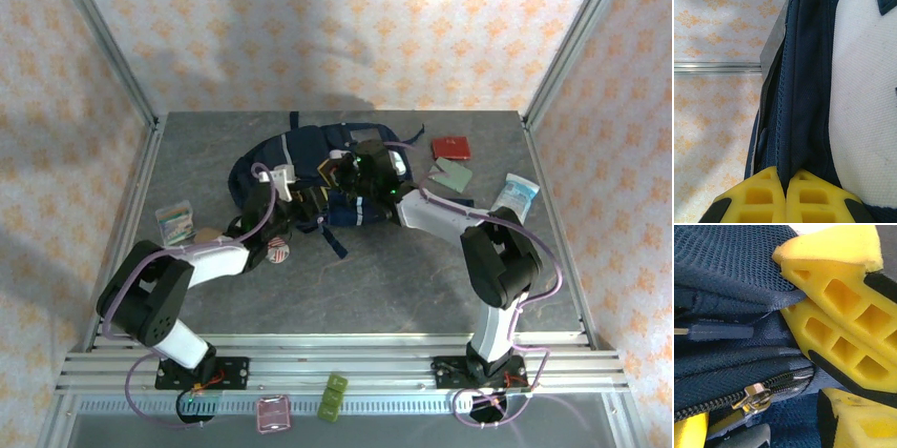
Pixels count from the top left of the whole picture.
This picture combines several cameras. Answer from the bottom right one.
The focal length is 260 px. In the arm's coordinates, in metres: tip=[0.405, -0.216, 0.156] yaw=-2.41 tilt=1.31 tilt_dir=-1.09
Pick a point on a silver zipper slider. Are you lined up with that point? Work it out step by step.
Silver zipper slider: pixel (754, 398)
Going straight down, the gripper lands at: (759, 402)
Gap right in the image ~ -0.006 m
Gap up in the image ~ -0.002 m
Image right, in the arm's axes = (cos(yaw), sin(yaw)) = (cos(-2.41), sin(-2.41)) = (-0.744, -0.668)
Image up, in the arm's axes = (-sin(yaw), cos(yaw)) = (0.668, -0.744)
Move = gap right * image right + gap up * image up = -0.006 * (-0.744, -0.668) + (-0.002) * (0.668, -0.744) = (0.003, 0.005) m
Goal = tip + move = (0.405, -0.216) + (0.003, 0.005) = (0.408, -0.211) m
Length of the move = sqrt(0.003**2 + 0.005**2) = 0.006 m
Lined up (within 0.02 m)? 0.006 < 0.02, so yes
